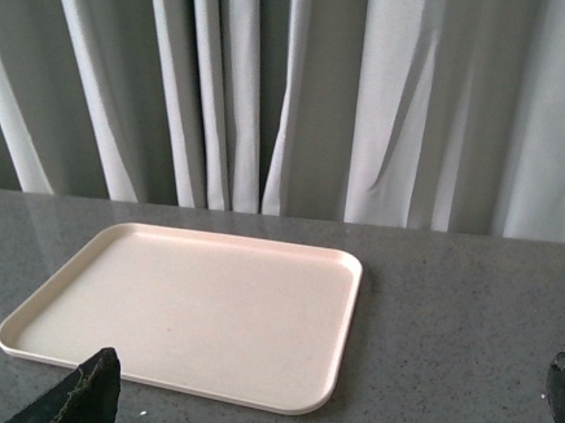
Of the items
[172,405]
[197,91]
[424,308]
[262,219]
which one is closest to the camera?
[172,405]

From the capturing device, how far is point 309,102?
0.587 meters

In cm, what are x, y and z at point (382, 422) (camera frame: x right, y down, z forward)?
(7.5, 15.7, 37.1)

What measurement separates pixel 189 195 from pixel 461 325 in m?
0.377

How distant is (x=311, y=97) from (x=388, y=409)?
13.68 inches

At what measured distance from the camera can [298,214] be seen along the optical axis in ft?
2.189

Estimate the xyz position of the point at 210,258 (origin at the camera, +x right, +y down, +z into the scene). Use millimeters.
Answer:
(-80, 52, 576)

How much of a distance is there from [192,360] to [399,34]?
351mm

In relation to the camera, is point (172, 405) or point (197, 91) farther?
point (197, 91)

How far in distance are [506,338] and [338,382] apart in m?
0.163

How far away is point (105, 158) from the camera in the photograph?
678mm

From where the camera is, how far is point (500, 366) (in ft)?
1.374

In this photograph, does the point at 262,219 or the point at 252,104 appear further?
the point at 262,219

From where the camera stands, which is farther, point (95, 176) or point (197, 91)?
point (95, 176)

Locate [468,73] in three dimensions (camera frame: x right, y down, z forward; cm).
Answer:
(18.4, -13.7, 51.7)

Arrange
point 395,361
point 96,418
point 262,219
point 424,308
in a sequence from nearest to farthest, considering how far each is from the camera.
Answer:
1. point 96,418
2. point 395,361
3. point 424,308
4. point 262,219

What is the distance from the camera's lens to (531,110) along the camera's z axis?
52.8 centimetres

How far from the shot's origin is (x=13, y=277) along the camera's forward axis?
54.9 centimetres

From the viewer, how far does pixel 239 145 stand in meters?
0.620

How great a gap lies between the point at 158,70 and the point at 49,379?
0.373 meters

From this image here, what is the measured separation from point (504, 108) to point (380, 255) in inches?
8.09

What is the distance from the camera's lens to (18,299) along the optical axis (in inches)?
20.30

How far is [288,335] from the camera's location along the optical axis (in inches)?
18.04
